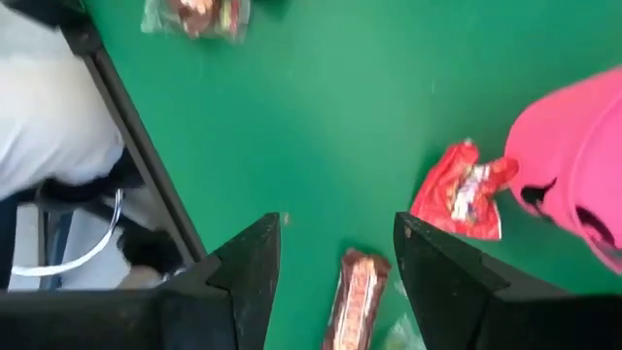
Which way should the red packet at column 454, row 204 slide to get farther from the centre of the photo, right or left?
Answer:
right
After mirroring the image top-to-bottom, which would appear higher, the red packet at column 454, row 204 or the dark brown-red candy bar at column 365, row 268?
Answer:
the dark brown-red candy bar
If the image is revealed gradually from the bottom up, which of the red packet at column 454, row 204 or the dark brown-red candy bar at column 365, row 268 appears last?
Answer:
the red packet
